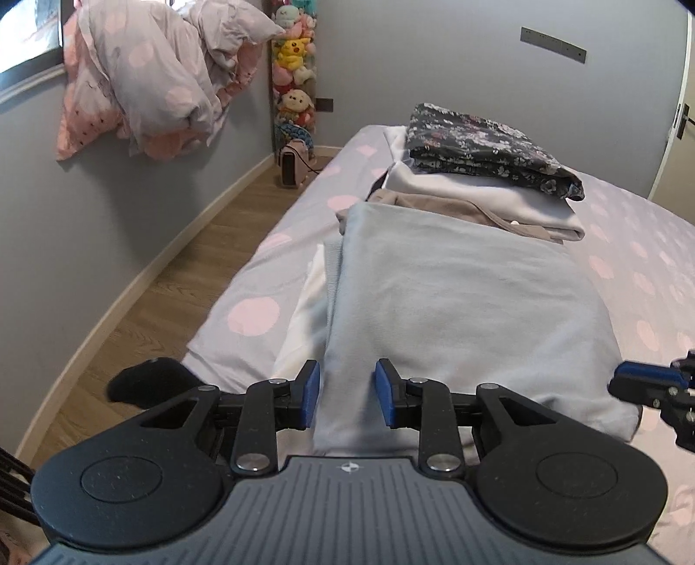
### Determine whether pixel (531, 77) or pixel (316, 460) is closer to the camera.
Pixel (316, 460).

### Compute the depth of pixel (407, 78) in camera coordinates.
1.5 m.

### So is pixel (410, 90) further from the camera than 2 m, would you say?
No.

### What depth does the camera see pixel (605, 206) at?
0.8 m.

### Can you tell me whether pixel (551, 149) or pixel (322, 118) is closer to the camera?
Pixel (551, 149).

